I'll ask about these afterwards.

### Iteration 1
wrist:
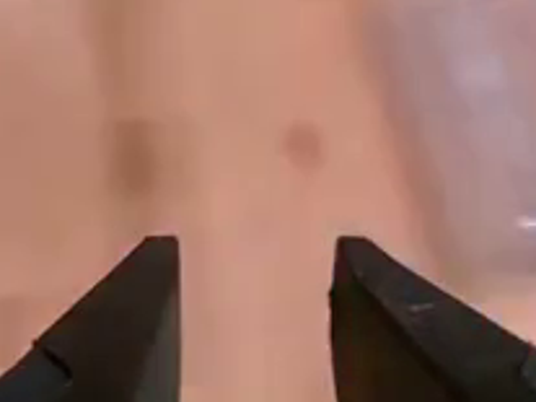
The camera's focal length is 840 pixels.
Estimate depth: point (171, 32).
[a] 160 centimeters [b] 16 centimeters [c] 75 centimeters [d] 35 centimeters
d
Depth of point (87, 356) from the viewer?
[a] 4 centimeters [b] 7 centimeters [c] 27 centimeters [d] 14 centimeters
b

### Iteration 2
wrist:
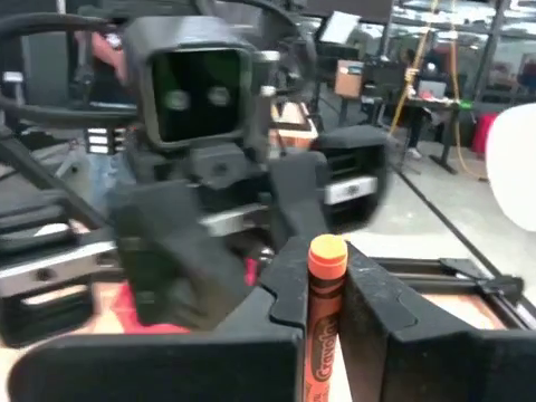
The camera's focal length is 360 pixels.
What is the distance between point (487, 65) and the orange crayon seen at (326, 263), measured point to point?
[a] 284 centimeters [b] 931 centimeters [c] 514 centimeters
c
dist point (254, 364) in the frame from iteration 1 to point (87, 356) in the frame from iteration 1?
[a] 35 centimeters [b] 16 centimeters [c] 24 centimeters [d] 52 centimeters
c

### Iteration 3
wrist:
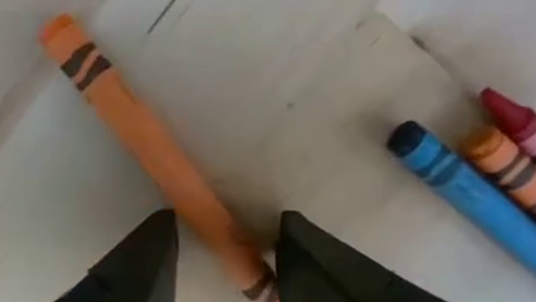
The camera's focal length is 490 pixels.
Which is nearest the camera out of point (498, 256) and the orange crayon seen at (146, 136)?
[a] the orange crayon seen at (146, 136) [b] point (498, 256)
a

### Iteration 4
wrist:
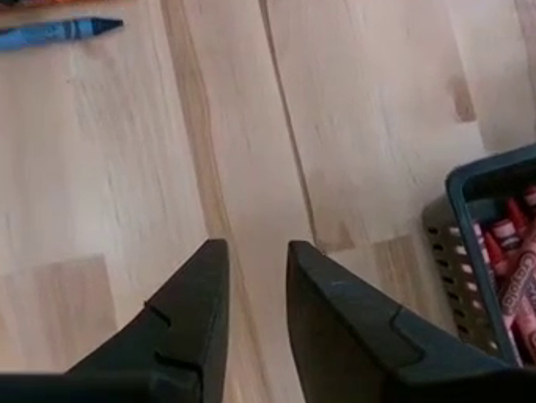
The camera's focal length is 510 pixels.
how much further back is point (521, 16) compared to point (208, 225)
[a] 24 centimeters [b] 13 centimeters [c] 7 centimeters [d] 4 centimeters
d
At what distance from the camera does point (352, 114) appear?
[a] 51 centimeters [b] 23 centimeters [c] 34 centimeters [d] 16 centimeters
b
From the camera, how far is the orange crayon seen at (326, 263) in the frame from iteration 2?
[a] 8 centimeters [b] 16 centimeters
a
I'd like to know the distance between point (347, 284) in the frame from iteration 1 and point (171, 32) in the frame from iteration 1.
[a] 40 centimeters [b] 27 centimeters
b
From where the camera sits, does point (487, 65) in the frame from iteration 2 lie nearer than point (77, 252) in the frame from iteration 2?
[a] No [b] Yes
a
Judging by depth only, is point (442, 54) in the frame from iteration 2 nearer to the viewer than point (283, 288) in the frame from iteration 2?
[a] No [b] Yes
a
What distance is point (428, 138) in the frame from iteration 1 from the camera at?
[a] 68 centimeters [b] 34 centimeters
b
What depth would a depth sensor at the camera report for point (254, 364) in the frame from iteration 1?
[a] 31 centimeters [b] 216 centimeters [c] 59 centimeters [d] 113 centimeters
a
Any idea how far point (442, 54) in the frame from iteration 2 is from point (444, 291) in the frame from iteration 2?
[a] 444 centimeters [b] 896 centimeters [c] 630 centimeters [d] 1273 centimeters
a
